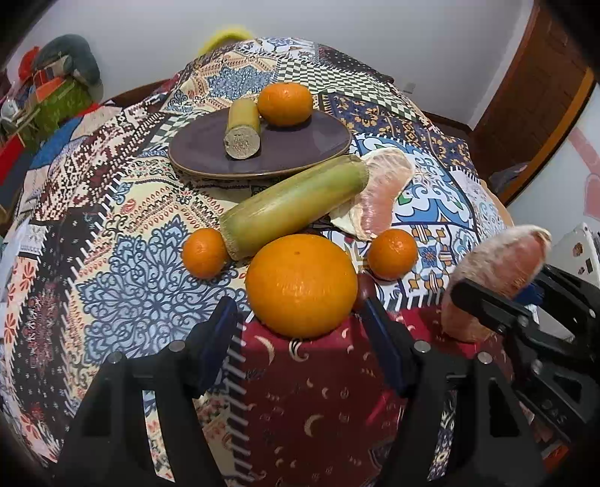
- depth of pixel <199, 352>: 70 millimetres
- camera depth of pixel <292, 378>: 113 millimetres
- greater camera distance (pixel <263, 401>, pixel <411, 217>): Pixel <411, 217>
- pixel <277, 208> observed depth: 143 millimetres
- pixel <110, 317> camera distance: 109 millimetres
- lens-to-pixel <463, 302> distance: 100 millimetres
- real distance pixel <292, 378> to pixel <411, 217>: 159 millimetres
